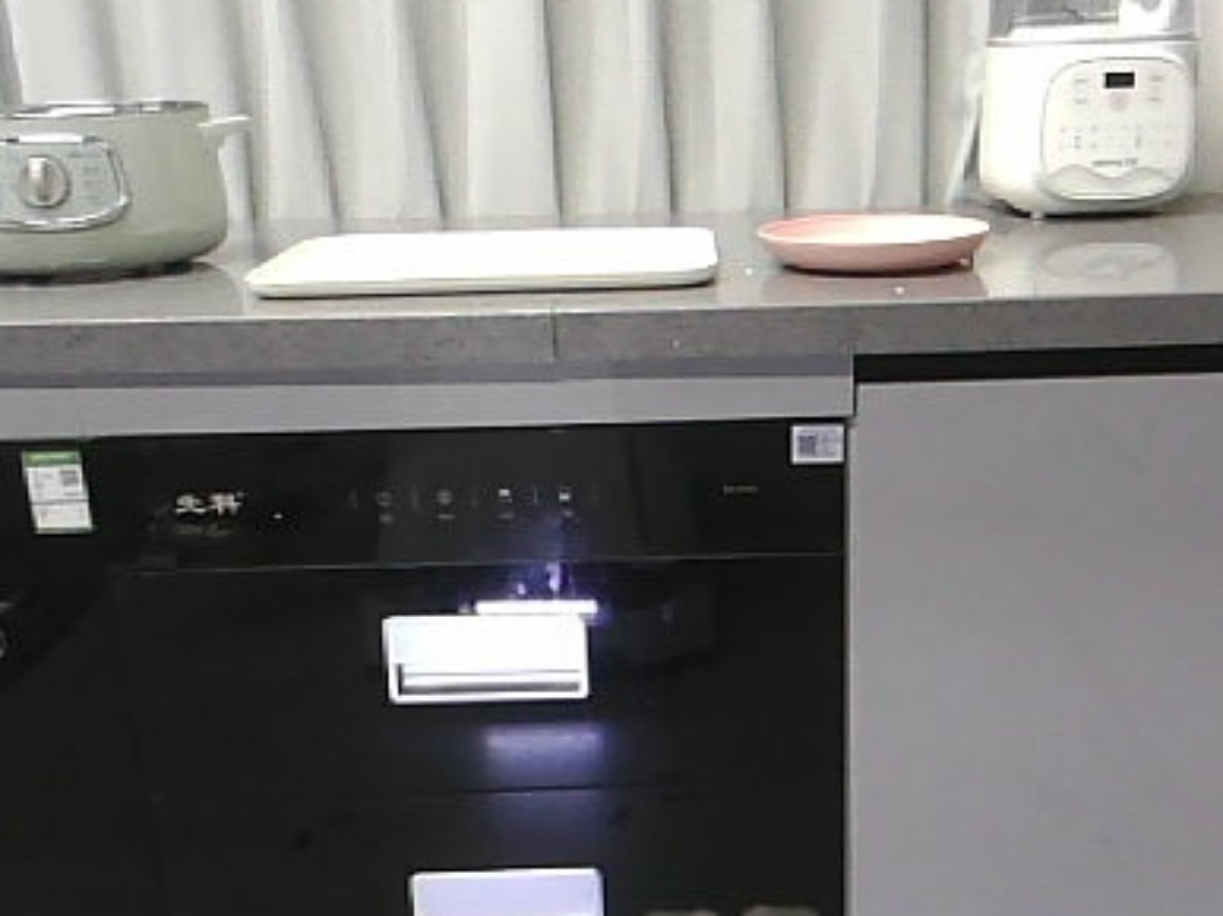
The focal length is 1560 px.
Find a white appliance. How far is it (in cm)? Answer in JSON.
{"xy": [1088, 102], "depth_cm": 151.2}
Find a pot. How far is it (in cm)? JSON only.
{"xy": [71, 187], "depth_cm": 128.5}
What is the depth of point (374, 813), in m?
1.330
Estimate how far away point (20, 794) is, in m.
1.314
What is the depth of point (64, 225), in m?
1.292
